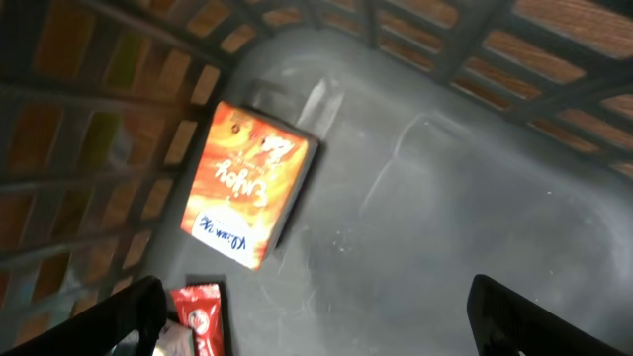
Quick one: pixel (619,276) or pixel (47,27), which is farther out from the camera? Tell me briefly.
Pixel (619,276), by depth.
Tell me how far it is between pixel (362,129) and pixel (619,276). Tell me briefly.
About 13.7 centimeters.
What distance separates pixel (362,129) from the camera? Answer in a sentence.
The depth is 17.1 centimeters.
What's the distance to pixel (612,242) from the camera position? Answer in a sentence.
It's 14.4 centimeters away.
